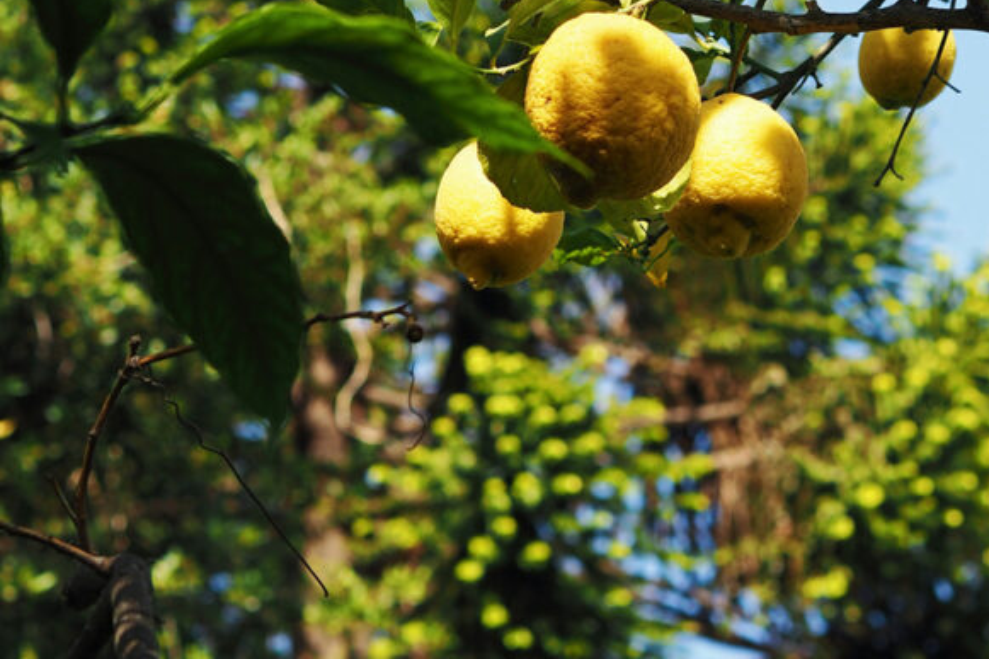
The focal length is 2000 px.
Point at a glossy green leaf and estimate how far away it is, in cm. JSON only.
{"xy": [377, 72], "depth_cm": 65.9}
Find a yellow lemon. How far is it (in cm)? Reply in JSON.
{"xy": [613, 106], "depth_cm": 81.6}
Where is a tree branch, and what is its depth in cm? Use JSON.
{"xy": [836, 22], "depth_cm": 85.7}
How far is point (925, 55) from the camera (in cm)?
105.7
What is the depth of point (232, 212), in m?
0.705
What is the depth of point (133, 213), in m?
0.710
